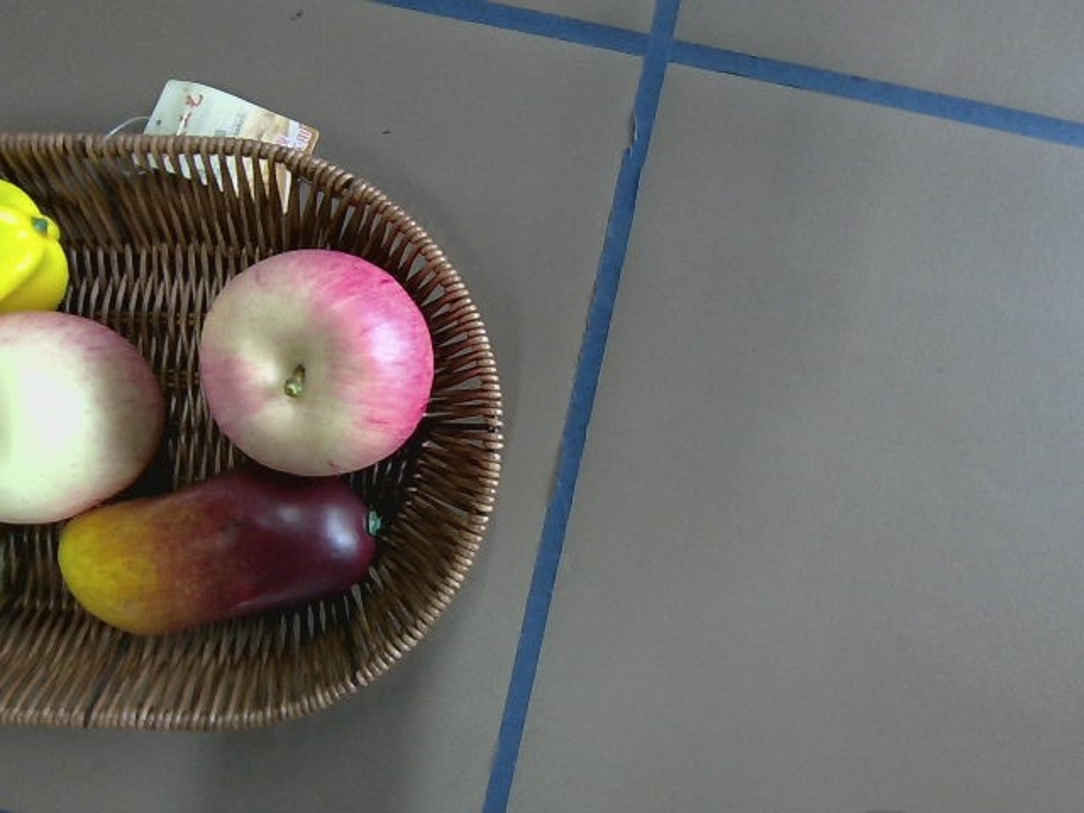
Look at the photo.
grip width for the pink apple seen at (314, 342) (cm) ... 7.9
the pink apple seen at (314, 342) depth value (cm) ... 26.2
